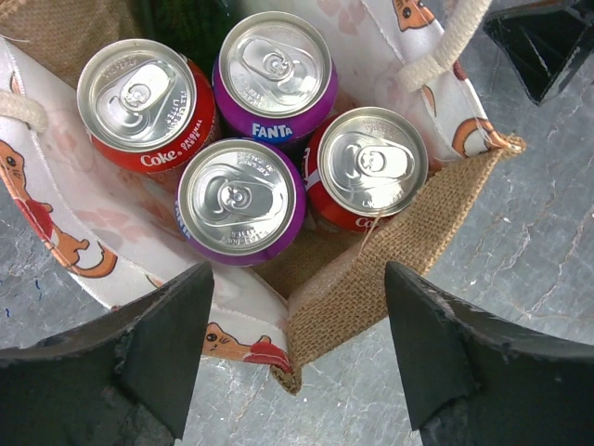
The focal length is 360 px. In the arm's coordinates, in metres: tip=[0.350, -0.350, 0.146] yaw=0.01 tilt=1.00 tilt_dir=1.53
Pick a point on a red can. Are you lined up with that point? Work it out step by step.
Red can: pixel (145, 98)
Going straight down, the gripper lands at: (286, 267)
Offset right in the picture ≈ -0.068 m
Offset up in the picture ≈ 0.079 m
Picture right, in the arm's axes = (cos(yaw), sin(yaw)) = (cos(0.01), sin(0.01)) = (1.000, 0.010)
Picture up, in the arm's axes = (-sin(yaw), cos(yaw)) = (-0.010, 1.000)
Move = offset right · picture right + offset up · picture up = -0.068 · (1.000, 0.010) + 0.079 · (-0.010, 1.000) = (-0.069, 0.078) m
Target = tip + move = (0.350, -0.350) + (-0.069, 0.078) = (0.281, -0.272) m
Distance to move = √((-0.069)² + 0.078²) = 0.104 m
Lined up (within 0.02 m)? 0.104 ≥ 0.02, so no
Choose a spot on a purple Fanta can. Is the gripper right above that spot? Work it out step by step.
Purple Fanta can: pixel (275, 79)
Going straight down, the gripper lands at: (286, 267)
Offset right in the picture ≈ -0.009 m
Offset up in the picture ≈ 0.089 m
Picture right, in the arm's axes = (cos(yaw), sin(yaw)) = (cos(0.01), sin(0.01)) = (1.000, 0.010)
Picture up, in the arm's axes = (-sin(yaw), cos(yaw)) = (-0.010, 1.000)
Move = offset right · picture right + offset up · picture up = -0.009 · (1.000, 0.010) + 0.089 · (-0.010, 1.000) = (-0.010, 0.089) m
Target = tip + move = (0.350, -0.350) + (-0.010, 0.089) = (0.340, -0.261) m
Distance to move = √((-0.010)² + 0.089²) = 0.090 m
Lined up (within 0.02 m)? 0.090 ≥ 0.02, so no
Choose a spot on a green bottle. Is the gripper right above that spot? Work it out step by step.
Green bottle: pixel (192, 27)
Going straight down, the gripper lands at: (286, 267)
Offset right in the picture ≈ -0.051 m
Offset up in the picture ≈ 0.123 m
Picture right, in the arm's axes = (cos(yaw), sin(yaw)) = (cos(0.01), sin(0.01)) = (1.000, 0.010)
Picture up, in the arm's axes = (-sin(yaw), cos(yaw)) = (-0.010, 1.000)
Move = offset right · picture right + offset up · picture up = -0.051 · (1.000, 0.010) + 0.123 · (-0.010, 1.000) = (-0.052, 0.122) m
Target = tip + move = (0.350, -0.350) + (-0.052, 0.122) = (0.298, -0.228) m
Distance to move = √((-0.052)² + 0.122²) = 0.133 m
Lined up (within 0.02 m)? 0.133 ≥ 0.02, so no
